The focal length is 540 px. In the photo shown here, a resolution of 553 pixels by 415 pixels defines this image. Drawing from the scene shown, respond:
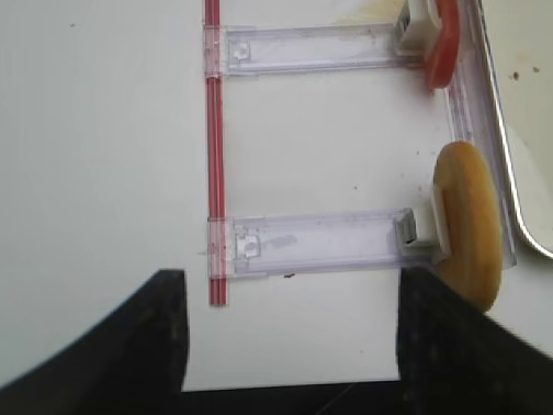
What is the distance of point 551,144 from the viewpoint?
0.354 metres

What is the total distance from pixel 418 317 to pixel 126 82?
318 millimetres

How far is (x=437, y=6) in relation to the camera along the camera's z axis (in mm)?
324

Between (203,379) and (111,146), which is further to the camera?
(111,146)

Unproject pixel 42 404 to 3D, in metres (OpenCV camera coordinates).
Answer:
(-0.029, 0.024, 0.069)

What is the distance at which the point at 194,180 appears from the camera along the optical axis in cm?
35.4

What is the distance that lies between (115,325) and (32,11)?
0.367 meters

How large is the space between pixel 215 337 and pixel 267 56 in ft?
0.632

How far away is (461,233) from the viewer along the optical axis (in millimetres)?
272

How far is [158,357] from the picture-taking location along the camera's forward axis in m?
0.099

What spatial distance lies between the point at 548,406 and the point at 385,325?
0.271 meters

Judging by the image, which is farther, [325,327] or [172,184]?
[172,184]

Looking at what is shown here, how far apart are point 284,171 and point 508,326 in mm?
168

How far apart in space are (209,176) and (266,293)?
8.5 cm

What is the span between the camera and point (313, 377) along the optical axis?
1.061ft

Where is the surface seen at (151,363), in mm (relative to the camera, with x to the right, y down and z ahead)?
(-22, 27, 96)

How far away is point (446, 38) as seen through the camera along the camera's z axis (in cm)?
31.4

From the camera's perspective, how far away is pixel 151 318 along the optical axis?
0.094 m

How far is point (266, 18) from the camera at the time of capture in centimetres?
38.3

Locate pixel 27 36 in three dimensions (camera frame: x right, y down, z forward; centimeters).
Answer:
(-17.5, -12.1, 38.2)

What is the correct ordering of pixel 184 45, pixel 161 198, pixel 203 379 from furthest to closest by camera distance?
pixel 184 45 > pixel 161 198 > pixel 203 379

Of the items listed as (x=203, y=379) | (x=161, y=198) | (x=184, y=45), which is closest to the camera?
(x=203, y=379)

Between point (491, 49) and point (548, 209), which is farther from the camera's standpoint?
point (491, 49)
